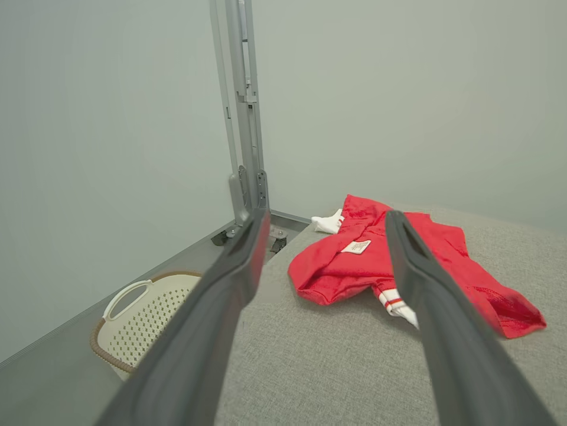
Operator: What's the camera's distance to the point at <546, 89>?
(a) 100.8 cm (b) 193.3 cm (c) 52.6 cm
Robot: (c)
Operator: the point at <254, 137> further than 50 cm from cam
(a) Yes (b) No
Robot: (a)
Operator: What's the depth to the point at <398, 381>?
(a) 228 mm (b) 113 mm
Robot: (a)
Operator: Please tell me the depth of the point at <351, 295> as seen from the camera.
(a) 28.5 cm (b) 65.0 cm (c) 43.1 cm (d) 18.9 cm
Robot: (a)
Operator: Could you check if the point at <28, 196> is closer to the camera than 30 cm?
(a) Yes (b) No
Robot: (b)
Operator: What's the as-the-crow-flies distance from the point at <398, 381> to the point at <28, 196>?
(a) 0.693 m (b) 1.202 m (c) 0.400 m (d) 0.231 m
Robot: (a)
